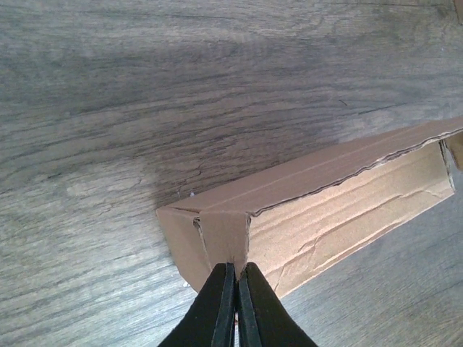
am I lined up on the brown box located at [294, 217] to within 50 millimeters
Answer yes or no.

yes

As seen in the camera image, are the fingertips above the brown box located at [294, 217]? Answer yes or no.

no

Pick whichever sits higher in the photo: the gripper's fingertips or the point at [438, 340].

the gripper's fingertips

